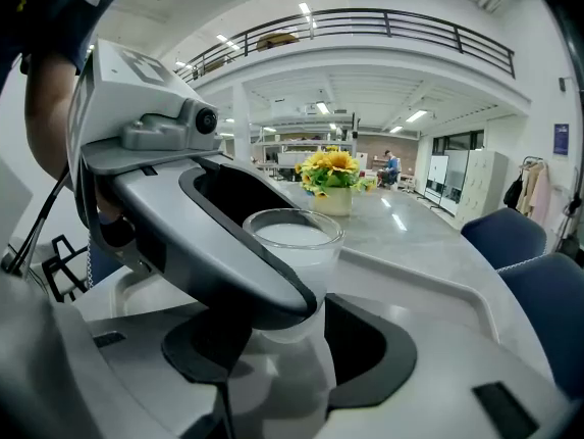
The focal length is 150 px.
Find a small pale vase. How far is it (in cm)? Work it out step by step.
Position in the image: (337, 204)
Edge pixels: (312, 202), (351, 202)
Size in the image = 351 - 312 = 39 px
Real size ≈ 10.6 cm
Depth = focal length · real size / size in the image = 150 · 10.6 / 39 = 40.8 cm
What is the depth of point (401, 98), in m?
2.570
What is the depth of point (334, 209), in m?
0.402
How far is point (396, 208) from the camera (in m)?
0.482
